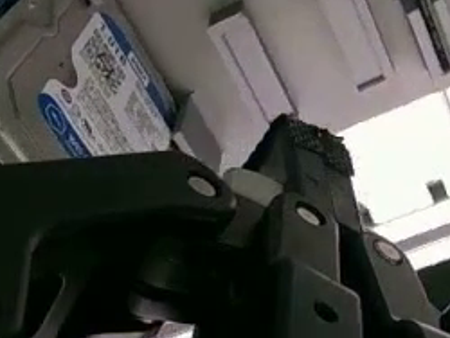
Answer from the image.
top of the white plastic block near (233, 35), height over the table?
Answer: 18 millimetres
